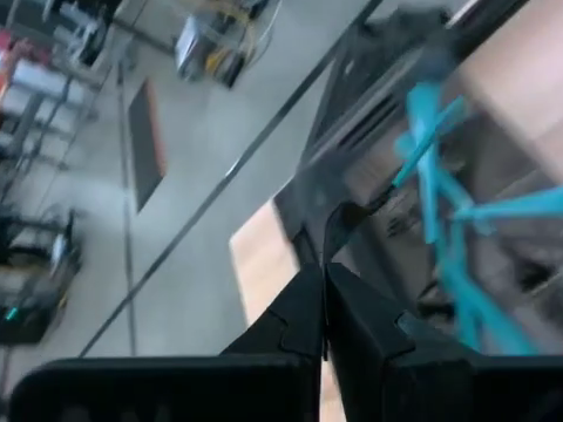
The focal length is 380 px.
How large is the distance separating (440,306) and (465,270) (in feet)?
0.10

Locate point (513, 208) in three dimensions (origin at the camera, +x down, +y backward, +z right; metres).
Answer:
(-0.002, -0.259, 0.161)

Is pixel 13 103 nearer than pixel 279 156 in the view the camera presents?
No

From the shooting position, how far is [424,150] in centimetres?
29.1

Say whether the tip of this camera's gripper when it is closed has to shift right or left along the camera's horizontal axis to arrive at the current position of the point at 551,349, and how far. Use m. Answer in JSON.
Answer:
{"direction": "right", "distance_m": 0.150}

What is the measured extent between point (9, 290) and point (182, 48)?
119.71 inches

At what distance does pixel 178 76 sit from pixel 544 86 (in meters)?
3.25

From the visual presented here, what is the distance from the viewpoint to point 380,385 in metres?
0.06

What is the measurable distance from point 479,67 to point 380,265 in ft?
0.59

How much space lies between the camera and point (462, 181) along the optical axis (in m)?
0.29

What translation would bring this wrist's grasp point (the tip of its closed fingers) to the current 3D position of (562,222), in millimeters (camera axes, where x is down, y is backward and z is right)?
(-13, -126, 166)

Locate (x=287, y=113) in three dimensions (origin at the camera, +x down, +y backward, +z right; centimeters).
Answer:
(-50.3, -196.0, 3.4)

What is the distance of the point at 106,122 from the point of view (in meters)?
4.39

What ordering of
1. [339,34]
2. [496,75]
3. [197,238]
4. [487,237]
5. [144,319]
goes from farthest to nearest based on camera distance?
[144,319]
[197,238]
[339,34]
[496,75]
[487,237]

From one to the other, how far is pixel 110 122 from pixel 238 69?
8.002 feet

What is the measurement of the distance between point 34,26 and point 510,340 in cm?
390.3

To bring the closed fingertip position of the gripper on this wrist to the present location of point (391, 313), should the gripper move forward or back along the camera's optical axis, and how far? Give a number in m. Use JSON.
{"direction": "back", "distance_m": 0.036}

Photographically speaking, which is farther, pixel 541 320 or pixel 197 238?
pixel 197 238

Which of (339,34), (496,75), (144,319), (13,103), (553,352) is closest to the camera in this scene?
(553,352)

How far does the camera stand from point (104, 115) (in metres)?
4.45

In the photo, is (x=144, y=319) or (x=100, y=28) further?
(x=100, y=28)

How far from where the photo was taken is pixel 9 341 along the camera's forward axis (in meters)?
4.07

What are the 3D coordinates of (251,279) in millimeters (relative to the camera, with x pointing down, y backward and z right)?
(84, -464, -36)

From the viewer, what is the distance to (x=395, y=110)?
34.3 centimetres

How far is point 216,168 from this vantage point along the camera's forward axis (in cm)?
235.8

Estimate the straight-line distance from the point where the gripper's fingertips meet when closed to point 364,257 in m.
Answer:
0.22

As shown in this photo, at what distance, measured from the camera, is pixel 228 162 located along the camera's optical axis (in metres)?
2.28
